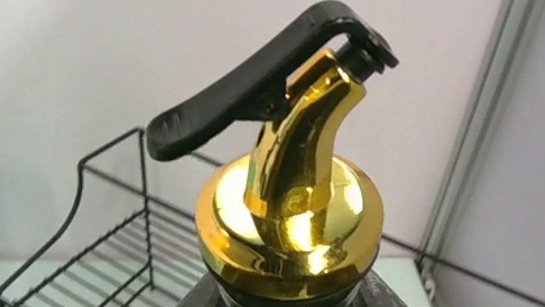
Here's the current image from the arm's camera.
Distance of the spot at pixel (516,20) from the lens?
~61.3 cm

Distance of the spot at pixel (73,253) from the lens?
~75.8 cm

Distance of the spot at pixel (89,80) from the lens?
~62.4 cm

Distance of the spot at pixel (411,43) from the lens?
~64.3 cm

Distance of the spot at pixel (493,165) from the lens?
~68.0 cm

